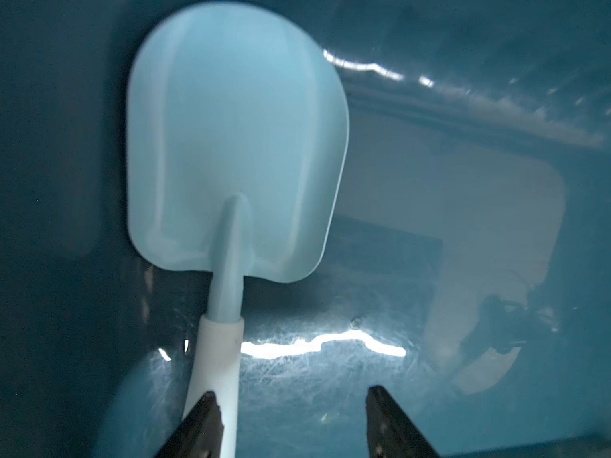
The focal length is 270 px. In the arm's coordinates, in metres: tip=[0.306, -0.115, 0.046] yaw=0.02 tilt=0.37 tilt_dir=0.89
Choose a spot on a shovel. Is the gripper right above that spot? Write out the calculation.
Shovel: pixel (238, 112)
Where the gripper would land: (278, 351)
Gap right in the picture ≈ -0.015 m
Gap up in the picture ≈ 0.093 m
Picture right, in the arm's axes = (cos(yaw), sin(yaw)) = (cos(0.02), sin(0.02)) = (1.000, 0.020)
Picture up, in the arm's axes = (-sin(yaw), cos(yaw)) = (-0.020, 1.000)
Move = gap right · picture right + gap up · picture up = -0.015 · (1.000, 0.020) + 0.093 · (-0.020, 1.000) = (-0.017, 0.093) m
Target = tip + move = (0.306, -0.115) + (-0.017, 0.093) = (0.289, -0.022) m
Length of the move = √((-0.017)² + 0.093²) = 0.095 m
Lined up (within 0.02 m)? 0.095 ≥ 0.02, so no
